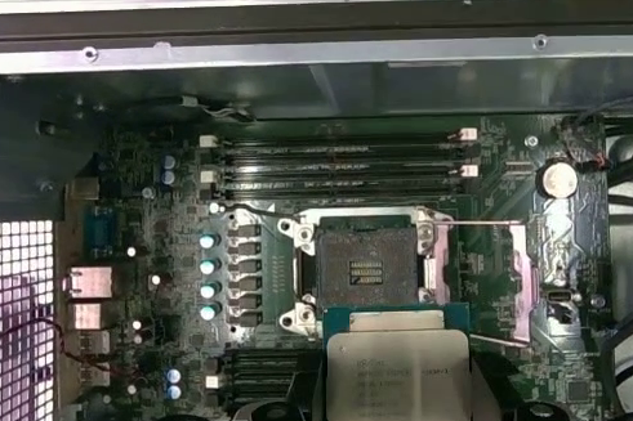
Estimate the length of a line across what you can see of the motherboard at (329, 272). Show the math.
True size: about 30.1 cm
Endpoints: (68, 272), (609, 272)
Size in the image = 609 - 68 = 541 px
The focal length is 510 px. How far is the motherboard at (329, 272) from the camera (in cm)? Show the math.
Distance = focal length * true size / size in the image = 510 * 30.1 / 541 = 28.4 cm
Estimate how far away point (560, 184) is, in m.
0.295
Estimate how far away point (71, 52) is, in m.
0.157
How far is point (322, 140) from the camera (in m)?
0.303
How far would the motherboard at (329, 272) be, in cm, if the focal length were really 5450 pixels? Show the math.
Distance = focal length * true size / size in the image = 5450 * 30.1 / 541 = 303.2 cm
